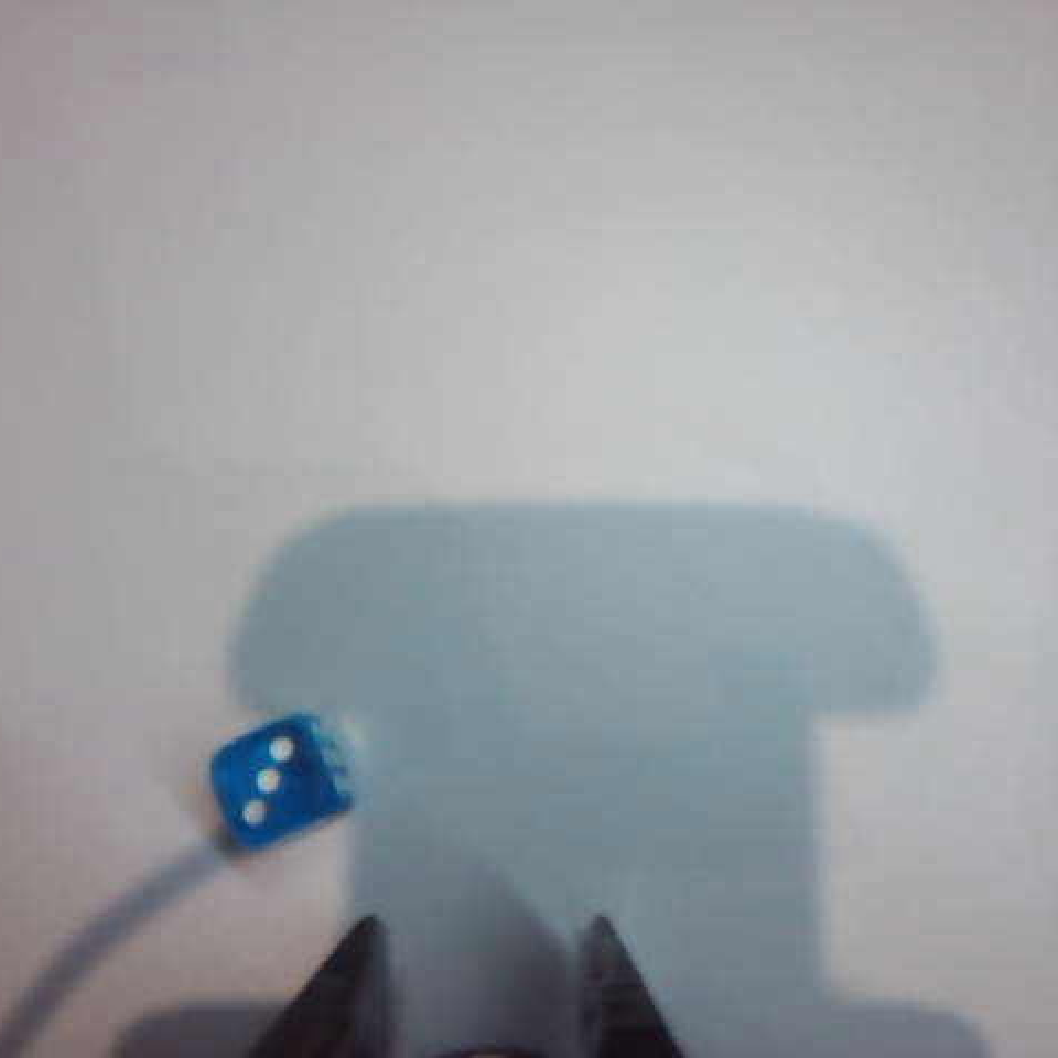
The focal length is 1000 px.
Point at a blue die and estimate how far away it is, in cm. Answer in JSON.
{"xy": [281, 776], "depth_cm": 10.9}
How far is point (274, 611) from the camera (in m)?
0.125
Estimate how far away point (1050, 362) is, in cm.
13.4
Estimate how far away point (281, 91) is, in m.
0.147
